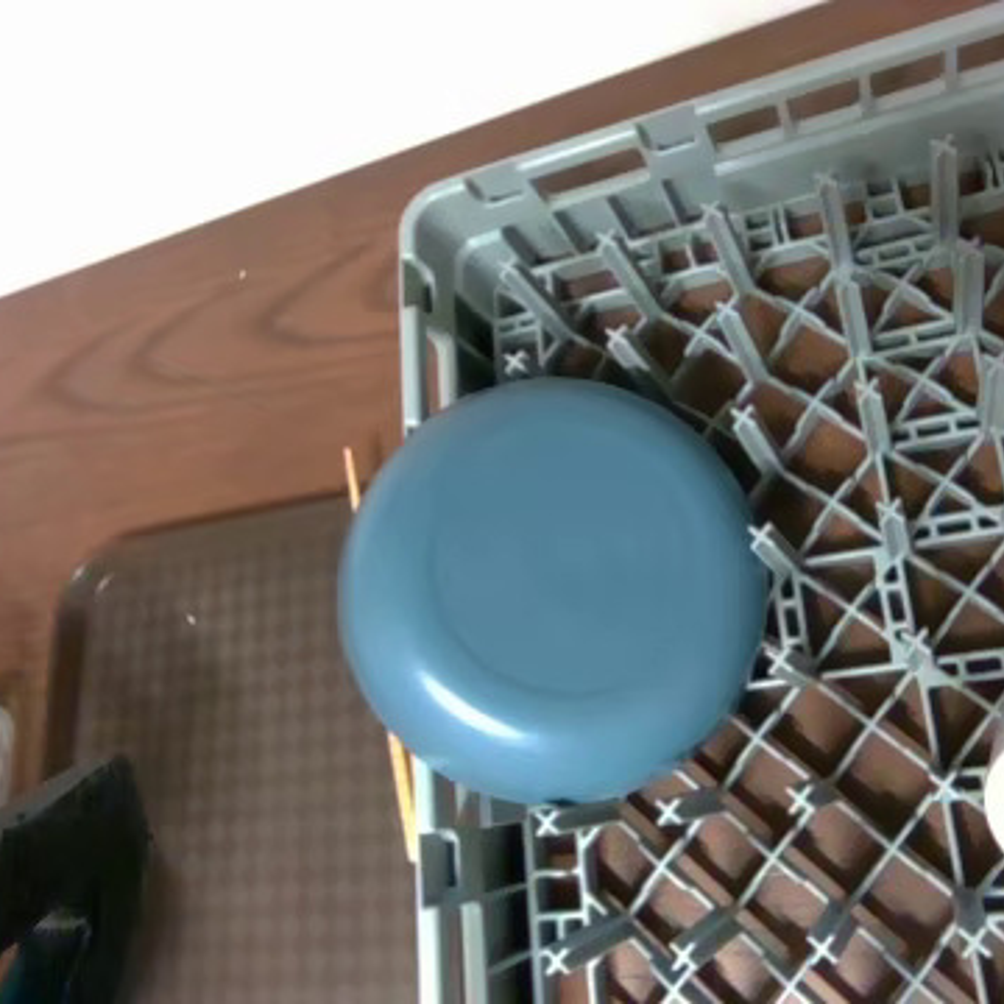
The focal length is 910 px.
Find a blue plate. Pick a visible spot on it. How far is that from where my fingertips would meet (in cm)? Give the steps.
Where the fingertips would meet: pixel (617, 829), depth ~ 9.5 cm
Blue plate: pixel (550, 589), depth ~ 37.8 cm
Ahead = object depth - fingertip depth = 37.8 - 9.5 = 28.3 cm
Right of the fingertips ~ -2.8 cm
Down from the fingertips ~ 0.4 cm
Straight-line distance = sqrt(ahead**2 + right**2 + down**2) = sqrt(28.3**2 + (-2.8)**2 + 0.4**2) = 28.4 cm
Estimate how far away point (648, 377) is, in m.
0.466
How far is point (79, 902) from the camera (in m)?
0.079
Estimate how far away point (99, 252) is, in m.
0.697
